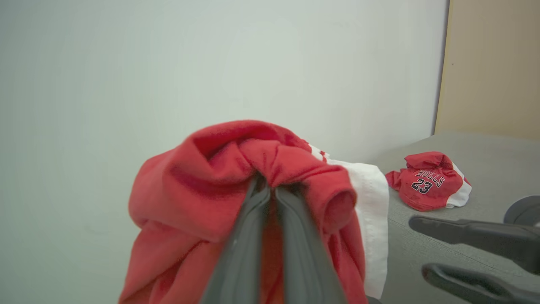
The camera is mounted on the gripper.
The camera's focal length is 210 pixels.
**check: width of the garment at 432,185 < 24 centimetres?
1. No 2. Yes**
2

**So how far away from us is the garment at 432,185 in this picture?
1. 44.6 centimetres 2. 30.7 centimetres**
1

